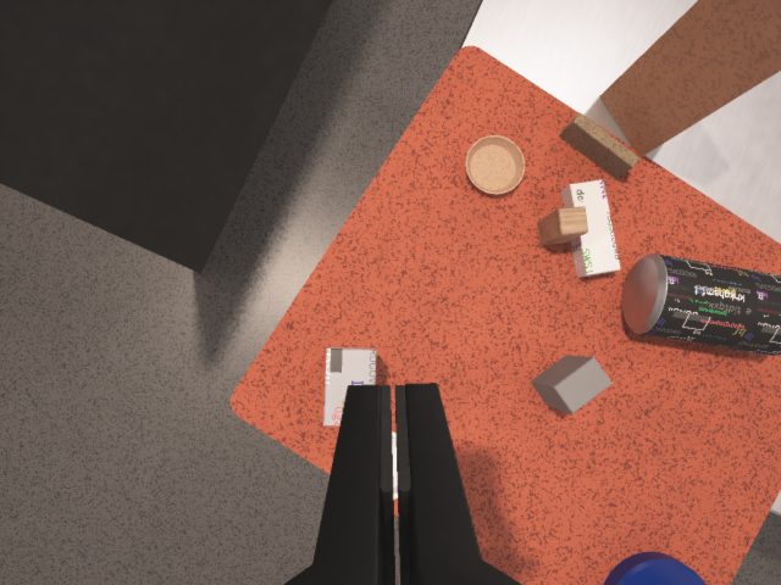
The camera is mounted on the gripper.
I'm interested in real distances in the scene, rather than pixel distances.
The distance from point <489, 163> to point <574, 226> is 0.10 meters.
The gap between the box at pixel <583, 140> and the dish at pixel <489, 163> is 0.04 meters.
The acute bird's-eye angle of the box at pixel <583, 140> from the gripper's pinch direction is 38 degrees.
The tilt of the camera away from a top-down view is 6 degrees.
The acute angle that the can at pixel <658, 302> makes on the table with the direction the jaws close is 11 degrees.
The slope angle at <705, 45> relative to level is 90 degrees.
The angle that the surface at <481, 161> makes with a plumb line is 90 degrees.
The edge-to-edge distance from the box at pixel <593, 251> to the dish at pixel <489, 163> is 0.04 meters.
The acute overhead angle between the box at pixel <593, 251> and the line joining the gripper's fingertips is 82 degrees.
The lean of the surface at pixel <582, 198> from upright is 90 degrees.
